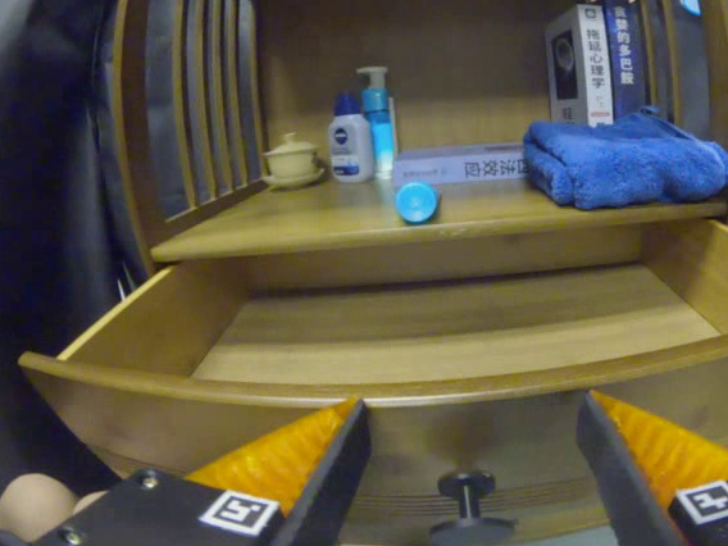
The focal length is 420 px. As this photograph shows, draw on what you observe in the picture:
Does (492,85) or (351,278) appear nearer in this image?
(351,278)

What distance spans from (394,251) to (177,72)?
0.341 meters

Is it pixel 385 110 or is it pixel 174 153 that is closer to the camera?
pixel 385 110

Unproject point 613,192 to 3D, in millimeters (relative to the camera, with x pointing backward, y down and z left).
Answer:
(-277, -71, -190)

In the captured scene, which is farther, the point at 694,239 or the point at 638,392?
the point at 694,239

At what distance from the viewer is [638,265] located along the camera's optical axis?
431 mm

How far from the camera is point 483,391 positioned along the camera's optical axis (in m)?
0.143

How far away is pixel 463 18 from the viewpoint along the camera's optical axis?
53.2cm

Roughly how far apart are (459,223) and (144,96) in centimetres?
31.7

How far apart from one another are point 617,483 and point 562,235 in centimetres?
40.0

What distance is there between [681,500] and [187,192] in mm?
487

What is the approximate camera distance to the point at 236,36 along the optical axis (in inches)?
19.54

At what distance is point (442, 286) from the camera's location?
1.543ft

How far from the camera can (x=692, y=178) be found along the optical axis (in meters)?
0.250

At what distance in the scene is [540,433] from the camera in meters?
0.145

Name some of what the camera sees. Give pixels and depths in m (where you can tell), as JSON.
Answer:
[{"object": "blue towel", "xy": [627, 160], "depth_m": 0.267}, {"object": "countertop", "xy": [309, 221], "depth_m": 0.386}, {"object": "drawer", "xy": [463, 372]}]

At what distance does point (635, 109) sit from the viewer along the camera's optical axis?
0.385 metres

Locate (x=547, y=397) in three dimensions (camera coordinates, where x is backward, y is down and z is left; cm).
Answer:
(-13.8, 5.5, -6.5)
